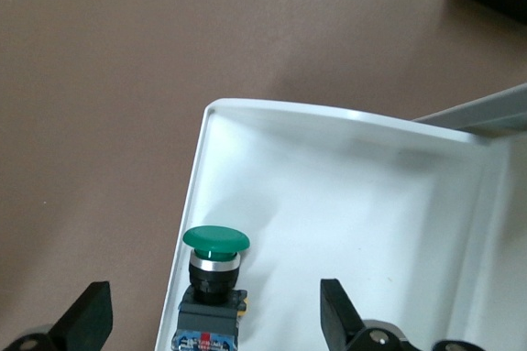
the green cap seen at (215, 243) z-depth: 19.2 centimeters.
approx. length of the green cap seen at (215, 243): 3.7 centimeters.
